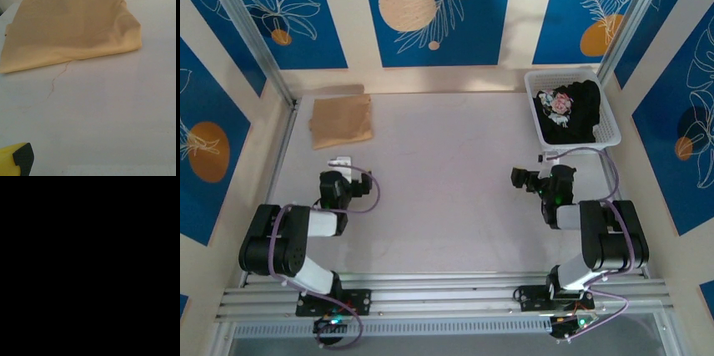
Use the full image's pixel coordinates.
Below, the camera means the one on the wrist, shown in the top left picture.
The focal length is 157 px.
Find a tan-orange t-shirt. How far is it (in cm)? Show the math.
Pixel: (69, 30)
Edge pixels: (5, 37), (132, 15)
Size in the image = sqrt((132 - 5)^2 + (37 - 15)^2) = 129 px
Physical size ≈ 20.4 cm
Distance = focal length * physical size / size in the image = 157 * 20.4 / 129 = 24.8 cm
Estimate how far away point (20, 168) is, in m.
0.083
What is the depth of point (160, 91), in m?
0.193
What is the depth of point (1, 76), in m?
0.229
